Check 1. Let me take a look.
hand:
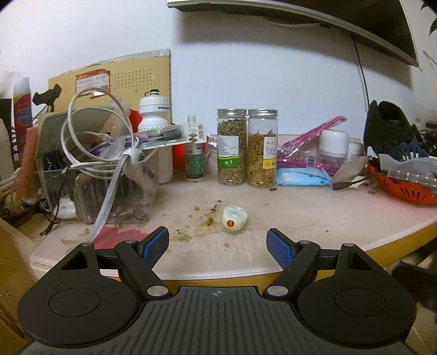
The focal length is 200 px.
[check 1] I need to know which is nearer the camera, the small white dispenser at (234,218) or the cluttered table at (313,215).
The small white dispenser is nearer.
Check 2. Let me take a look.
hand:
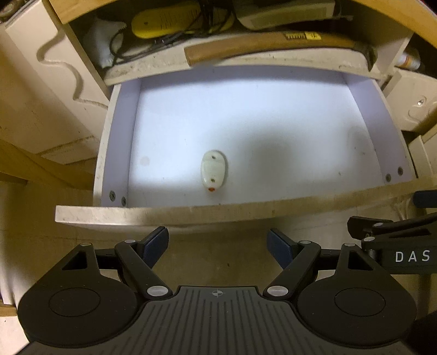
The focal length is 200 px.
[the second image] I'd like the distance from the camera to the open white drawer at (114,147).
Maybe 0.232 meters.
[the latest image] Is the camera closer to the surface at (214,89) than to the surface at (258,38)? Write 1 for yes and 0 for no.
0
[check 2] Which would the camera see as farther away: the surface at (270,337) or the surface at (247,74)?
My answer is the surface at (247,74).
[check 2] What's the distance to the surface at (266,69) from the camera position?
I'd estimate 0.326 meters.
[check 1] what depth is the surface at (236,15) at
Depth: 0.428 meters.
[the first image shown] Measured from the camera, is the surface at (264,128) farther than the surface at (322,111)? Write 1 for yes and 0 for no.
0
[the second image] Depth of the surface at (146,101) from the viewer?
0.312 meters from the camera.
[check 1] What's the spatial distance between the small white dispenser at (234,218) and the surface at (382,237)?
Just about 0.205 meters.
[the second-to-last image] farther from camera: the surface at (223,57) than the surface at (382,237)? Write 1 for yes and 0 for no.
1
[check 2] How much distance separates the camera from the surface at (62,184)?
Somewhere near 0.270 meters.
